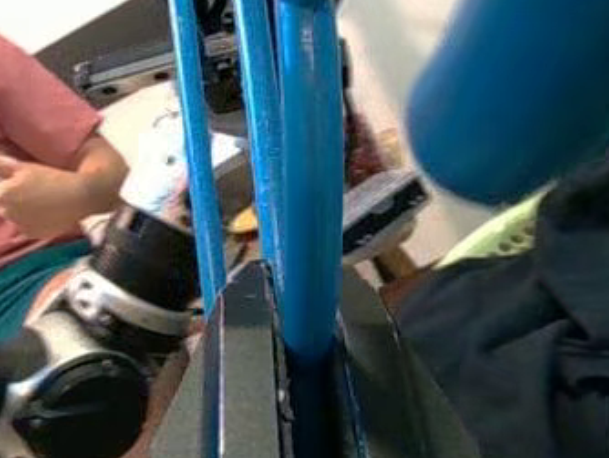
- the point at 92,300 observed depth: 13 in
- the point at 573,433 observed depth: 12 in
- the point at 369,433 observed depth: 3 in
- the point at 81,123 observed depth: 38 in
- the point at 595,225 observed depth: 15 in
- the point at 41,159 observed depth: 38 in
